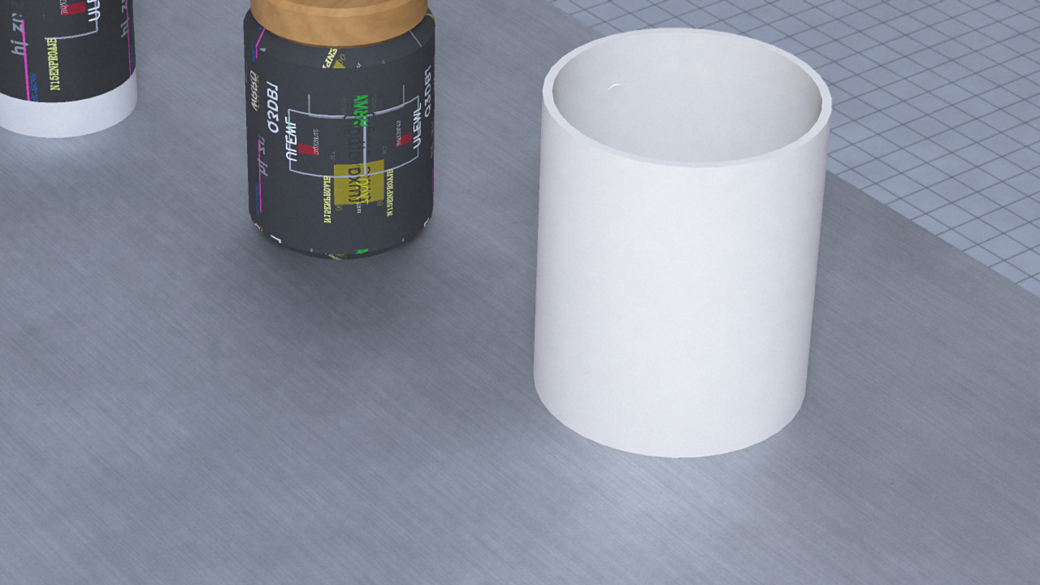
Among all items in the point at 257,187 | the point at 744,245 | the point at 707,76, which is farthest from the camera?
the point at 257,187

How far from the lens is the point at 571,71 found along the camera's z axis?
0.937 meters

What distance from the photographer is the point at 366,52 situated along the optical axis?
0.986 metres

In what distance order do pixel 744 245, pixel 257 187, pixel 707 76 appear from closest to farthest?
pixel 744 245 → pixel 707 76 → pixel 257 187

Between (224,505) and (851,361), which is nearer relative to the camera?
(224,505)

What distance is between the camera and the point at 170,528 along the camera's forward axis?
89.8 centimetres

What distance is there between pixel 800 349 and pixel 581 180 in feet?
0.326

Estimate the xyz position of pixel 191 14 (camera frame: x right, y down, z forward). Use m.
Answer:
(-0.133, -0.112, 1.185)

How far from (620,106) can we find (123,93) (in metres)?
0.233

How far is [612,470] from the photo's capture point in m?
0.929

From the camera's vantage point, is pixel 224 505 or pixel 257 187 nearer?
pixel 224 505

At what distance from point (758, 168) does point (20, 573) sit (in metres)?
0.252

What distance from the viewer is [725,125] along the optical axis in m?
0.966

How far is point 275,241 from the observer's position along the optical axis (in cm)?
104.0

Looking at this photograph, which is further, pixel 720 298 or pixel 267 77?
pixel 267 77

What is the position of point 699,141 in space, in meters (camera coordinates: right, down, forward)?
(0.059, -0.050, 0.973)

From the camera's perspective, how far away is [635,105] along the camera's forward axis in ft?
3.161

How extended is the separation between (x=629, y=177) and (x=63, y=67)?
286 millimetres

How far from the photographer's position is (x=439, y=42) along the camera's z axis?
46.05 inches

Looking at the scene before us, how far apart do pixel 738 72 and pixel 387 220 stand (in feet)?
0.467

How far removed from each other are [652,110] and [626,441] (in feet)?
0.368

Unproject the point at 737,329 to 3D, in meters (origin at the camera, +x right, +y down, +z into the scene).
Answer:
(0.068, 0.011, 0.913)

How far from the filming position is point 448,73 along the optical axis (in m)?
1.148
